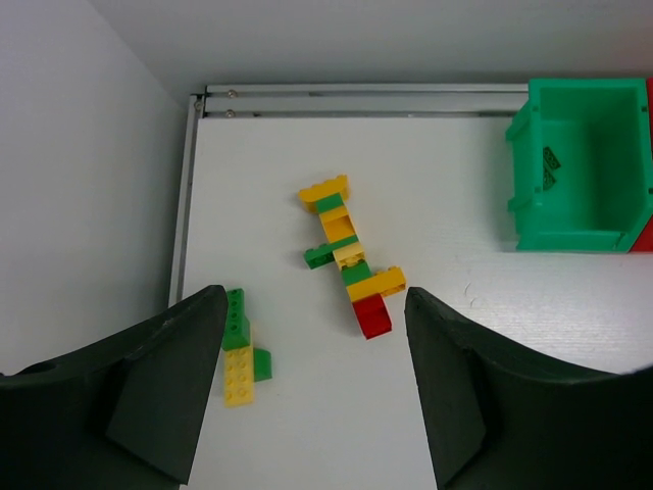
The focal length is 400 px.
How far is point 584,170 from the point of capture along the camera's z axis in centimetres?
47.7

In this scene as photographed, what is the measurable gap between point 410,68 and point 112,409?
55.9 cm

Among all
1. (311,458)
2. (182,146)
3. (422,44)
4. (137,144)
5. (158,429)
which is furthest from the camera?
(182,146)

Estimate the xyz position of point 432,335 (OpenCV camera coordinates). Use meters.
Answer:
(0.029, 0.024, 0.111)

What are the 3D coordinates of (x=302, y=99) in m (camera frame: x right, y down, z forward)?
(-0.037, -0.208, 0.550)

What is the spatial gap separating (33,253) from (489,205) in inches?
19.33

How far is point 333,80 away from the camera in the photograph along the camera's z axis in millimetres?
571

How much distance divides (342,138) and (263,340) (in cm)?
27.2

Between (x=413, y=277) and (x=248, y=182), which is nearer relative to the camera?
(x=413, y=277)

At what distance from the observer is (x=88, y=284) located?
17.67 inches

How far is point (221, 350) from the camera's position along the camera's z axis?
1.581 feet

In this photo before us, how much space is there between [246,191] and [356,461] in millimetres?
350

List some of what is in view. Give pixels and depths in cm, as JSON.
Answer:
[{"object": "green bin", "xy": [525, 174], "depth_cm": 43.5}]

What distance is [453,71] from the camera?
0.538 m

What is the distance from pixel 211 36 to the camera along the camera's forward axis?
496 millimetres

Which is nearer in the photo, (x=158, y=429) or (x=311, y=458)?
(x=158, y=429)

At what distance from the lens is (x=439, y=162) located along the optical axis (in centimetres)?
49.8

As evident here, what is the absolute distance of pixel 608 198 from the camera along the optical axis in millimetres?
453
